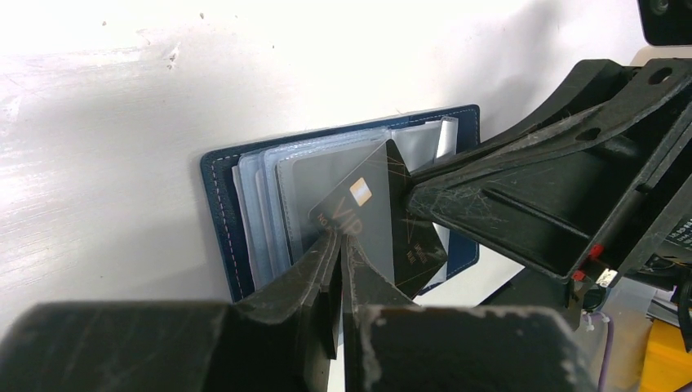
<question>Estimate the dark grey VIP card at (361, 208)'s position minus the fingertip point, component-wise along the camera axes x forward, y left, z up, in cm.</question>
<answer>(0.9, -1.0, 1.3)</answer>
